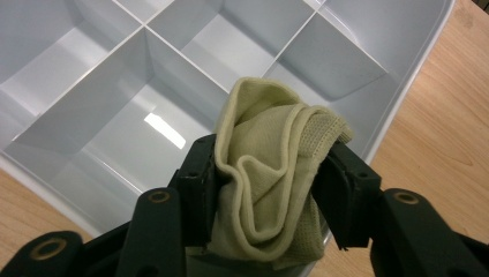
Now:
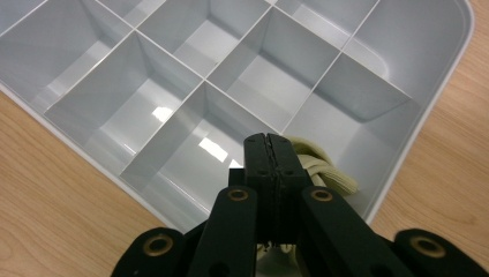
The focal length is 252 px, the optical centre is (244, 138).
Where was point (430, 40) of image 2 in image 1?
[410, 14]
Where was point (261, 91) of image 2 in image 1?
[218, 56]
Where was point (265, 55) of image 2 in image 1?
[227, 15]
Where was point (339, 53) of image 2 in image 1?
[313, 14]
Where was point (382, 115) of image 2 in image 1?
[352, 94]
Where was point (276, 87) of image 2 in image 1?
[236, 53]
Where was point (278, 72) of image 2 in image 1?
[240, 36]
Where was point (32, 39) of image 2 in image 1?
out of view
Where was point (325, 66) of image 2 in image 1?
[294, 30]
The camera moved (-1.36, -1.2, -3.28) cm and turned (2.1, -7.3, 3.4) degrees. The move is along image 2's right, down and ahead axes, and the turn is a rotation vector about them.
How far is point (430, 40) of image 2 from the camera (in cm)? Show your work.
Match in image 1: (410, 14)
Lens distortion: small
With the camera's turn undone = (410, 14) rotated by (-2.1, 7.3, -3.4) degrees = (448, 3)
Shift in y = 3 - 40 = -37 px
Pixels from centre = 3 - 138 = -135 px
Depth = (focal length · move down - pixels from centre · move ahead) / shift = (252 · (-1.2) - (-135) · (-3.28)) / (-37) = (-302.4 - 442.8) / (-37) = -745.2 / (-37) = 20.1 cm
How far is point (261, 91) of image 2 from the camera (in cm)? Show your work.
Match in image 1: (218, 56)
Lens distortion: small
With the camera's turn undone = (218, 56) rotated by (-2.1, 7.3, -3.4) degrees = (246, 67)
Shift in y = 67 - 91 = -24 px
Pixels from centre = 67 - 138 = -71 px
Depth = (focal length · move down - pixels from centre · move ahead) / shift = (252 · (-1.2) - (-71) · (-3.28)) / (-24) = (-302.4 - 232.88) / (-24) = -535.28 / (-24) = 22.3 cm
